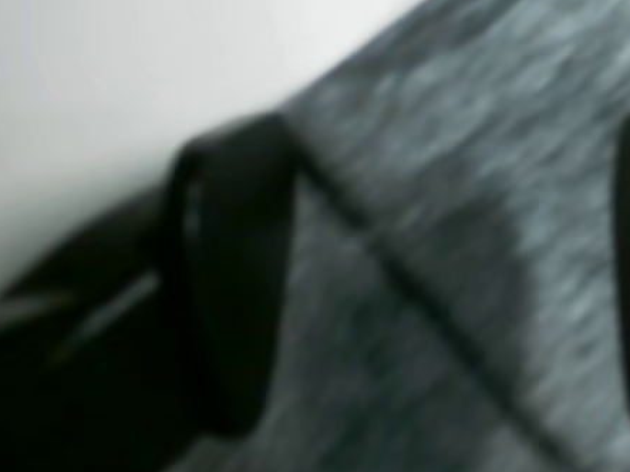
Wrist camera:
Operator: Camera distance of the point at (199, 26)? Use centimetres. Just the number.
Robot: 13.9
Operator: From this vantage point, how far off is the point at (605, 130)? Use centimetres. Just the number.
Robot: 14.8
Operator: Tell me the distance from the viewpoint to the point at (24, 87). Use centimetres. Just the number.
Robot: 13.3
